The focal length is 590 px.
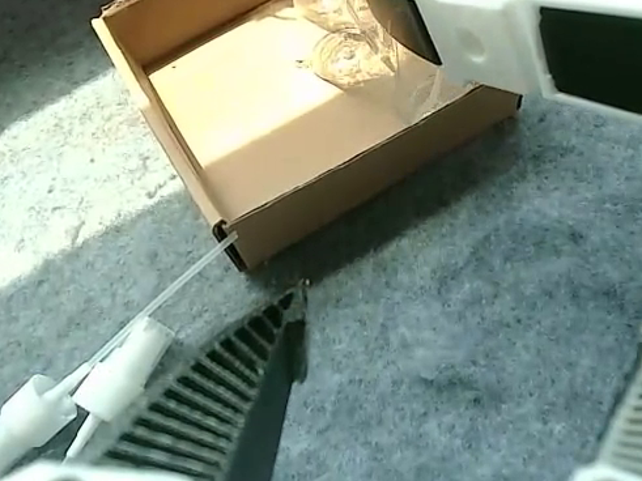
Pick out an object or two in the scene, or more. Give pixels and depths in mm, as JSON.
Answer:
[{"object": "box", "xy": [349, 183], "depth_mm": 244}]

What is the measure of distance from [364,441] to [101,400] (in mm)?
99

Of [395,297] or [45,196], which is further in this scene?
[45,196]

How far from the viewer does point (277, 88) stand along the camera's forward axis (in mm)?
306

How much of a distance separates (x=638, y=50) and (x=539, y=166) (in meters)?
0.15

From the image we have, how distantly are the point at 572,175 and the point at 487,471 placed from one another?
128 mm

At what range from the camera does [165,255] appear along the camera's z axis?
0.27m

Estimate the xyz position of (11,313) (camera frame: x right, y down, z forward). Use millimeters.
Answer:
(-140, 33, 271)

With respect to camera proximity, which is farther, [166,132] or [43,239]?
[43,239]

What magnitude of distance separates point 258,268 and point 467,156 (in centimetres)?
10.8

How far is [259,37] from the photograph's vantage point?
0.33 metres

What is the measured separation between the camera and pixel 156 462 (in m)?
0.09

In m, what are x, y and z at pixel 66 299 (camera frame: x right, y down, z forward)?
(-0.115, 0.027, 0.269)

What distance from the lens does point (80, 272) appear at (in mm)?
274

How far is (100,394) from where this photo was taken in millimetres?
225

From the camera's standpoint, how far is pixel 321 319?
0.802 feet

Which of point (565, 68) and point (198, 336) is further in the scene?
point (198, 336)

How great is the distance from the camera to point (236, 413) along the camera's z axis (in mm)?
98
